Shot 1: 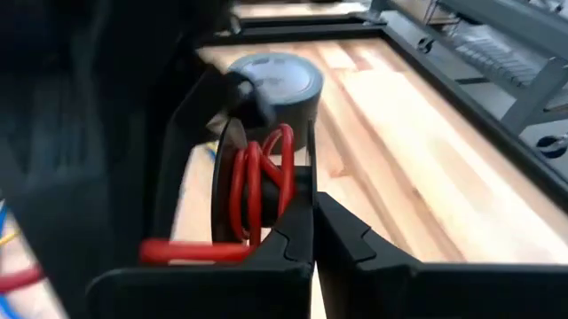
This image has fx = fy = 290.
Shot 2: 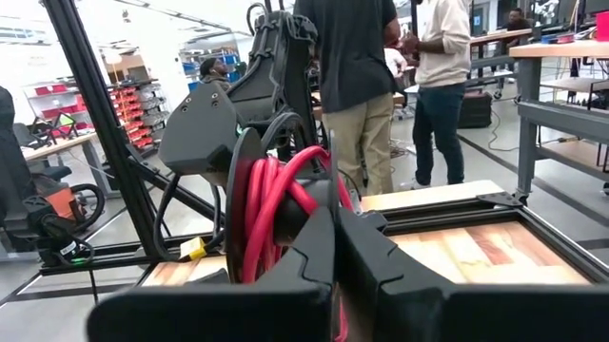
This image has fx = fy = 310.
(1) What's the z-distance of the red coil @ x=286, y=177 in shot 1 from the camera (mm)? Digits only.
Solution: 110
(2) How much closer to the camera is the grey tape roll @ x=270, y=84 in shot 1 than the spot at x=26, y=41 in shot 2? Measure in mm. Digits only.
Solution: 3648
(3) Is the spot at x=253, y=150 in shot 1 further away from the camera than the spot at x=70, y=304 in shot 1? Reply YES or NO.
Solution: YES
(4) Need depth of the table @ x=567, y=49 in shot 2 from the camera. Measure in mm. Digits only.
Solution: 1293
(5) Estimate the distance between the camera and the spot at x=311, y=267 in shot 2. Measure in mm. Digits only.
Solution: 64
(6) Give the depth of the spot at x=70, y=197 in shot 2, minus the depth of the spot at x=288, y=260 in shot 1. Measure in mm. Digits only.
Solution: 2672
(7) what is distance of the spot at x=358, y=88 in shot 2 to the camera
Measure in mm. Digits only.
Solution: 1383
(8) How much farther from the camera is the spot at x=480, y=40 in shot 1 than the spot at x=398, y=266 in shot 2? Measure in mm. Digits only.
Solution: 1281
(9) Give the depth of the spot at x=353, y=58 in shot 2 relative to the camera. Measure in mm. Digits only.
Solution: 1359
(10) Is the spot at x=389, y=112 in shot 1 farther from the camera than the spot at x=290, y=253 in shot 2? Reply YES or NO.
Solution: YES
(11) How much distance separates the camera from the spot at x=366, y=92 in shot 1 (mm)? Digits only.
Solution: 434
